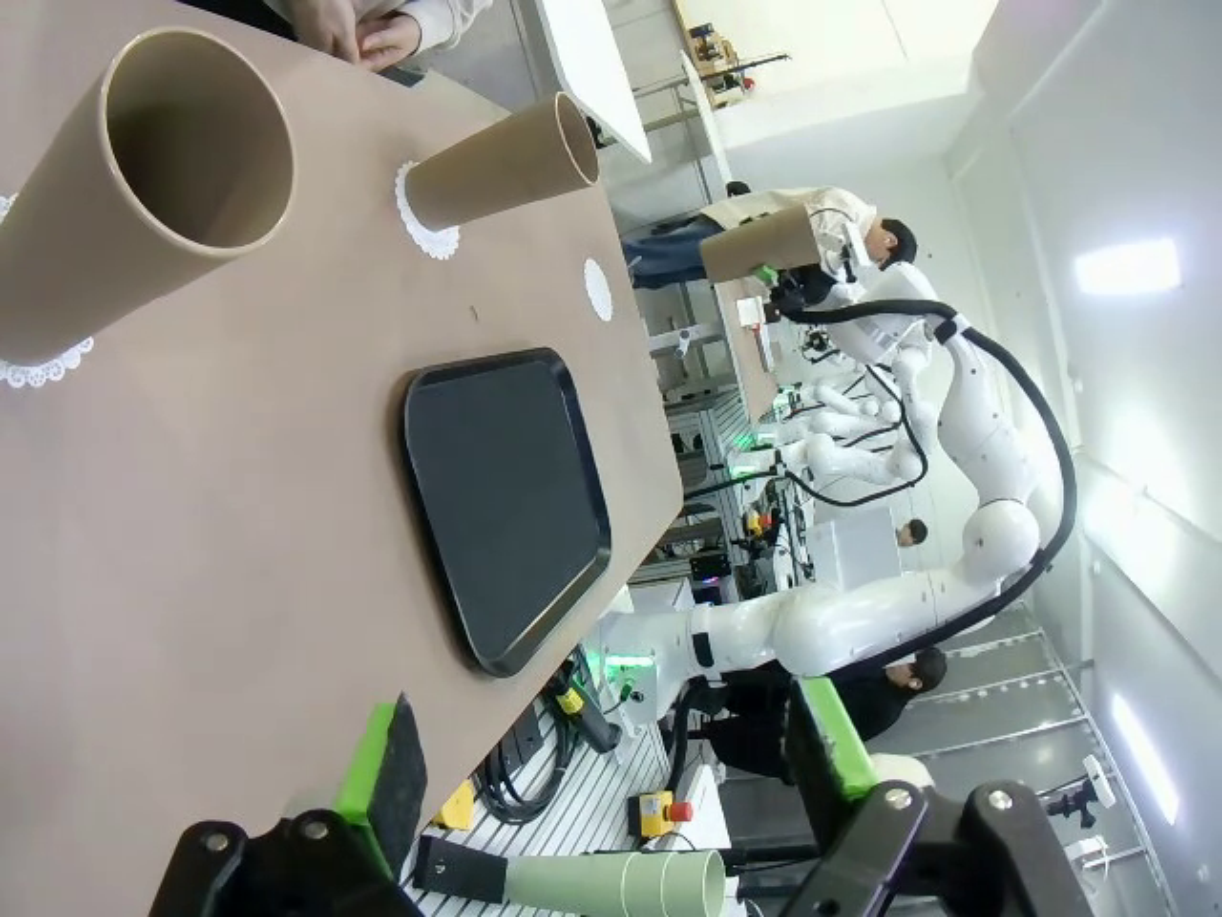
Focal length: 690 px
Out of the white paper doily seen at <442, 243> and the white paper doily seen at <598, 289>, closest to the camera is the white paper doily seen at <442, 243>.
